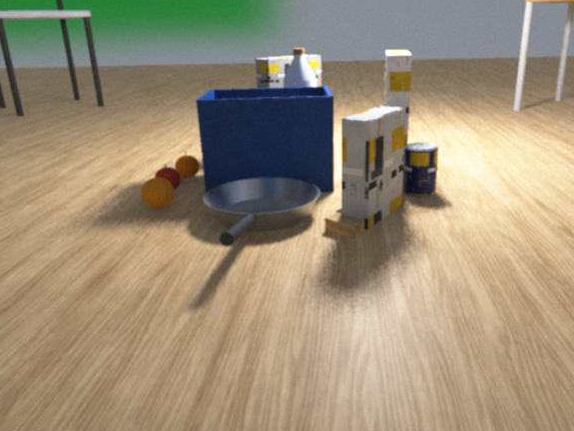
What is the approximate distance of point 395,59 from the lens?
46.04 inches

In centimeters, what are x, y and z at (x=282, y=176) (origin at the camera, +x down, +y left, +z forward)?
(-9.0, 0.9, 117.6)

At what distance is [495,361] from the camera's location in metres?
0.57

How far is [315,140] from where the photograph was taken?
1.15 m

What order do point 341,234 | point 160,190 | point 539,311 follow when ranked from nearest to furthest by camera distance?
point 539,311, point 341,234, point 160,190

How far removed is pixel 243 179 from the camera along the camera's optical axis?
1150 mm

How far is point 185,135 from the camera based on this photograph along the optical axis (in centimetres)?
187.7

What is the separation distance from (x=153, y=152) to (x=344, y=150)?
34.70 inches

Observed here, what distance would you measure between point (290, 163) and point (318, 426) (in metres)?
0.74

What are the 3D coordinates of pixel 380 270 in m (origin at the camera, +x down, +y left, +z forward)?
(0.087, -0.149, 0.801)

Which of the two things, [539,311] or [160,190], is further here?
[160,190]

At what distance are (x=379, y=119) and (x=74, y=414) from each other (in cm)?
66.5

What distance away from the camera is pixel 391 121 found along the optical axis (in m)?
0.96

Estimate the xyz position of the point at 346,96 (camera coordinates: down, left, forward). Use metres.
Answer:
(-0.644, -0.321, 2.739)

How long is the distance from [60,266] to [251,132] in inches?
19.23

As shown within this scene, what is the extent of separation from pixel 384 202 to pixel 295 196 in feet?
0.70

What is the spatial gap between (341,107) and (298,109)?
4.302 feet

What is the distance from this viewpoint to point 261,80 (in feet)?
4.56

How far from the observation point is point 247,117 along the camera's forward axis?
1.13 m

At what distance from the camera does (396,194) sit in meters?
1.05

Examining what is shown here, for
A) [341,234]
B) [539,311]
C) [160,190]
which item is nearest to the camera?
[539,311]

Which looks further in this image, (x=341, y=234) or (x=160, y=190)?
(x=160, y=190)
